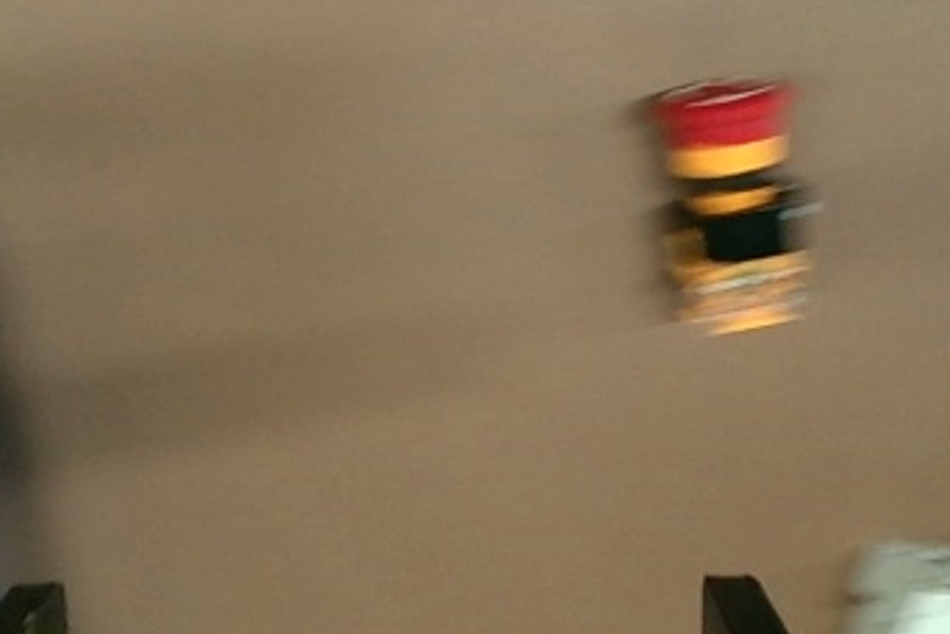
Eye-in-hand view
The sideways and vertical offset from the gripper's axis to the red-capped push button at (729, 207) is 9.8 cm right and 3.9 cm up.
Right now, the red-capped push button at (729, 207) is 20.8 cm from the gripper tips.
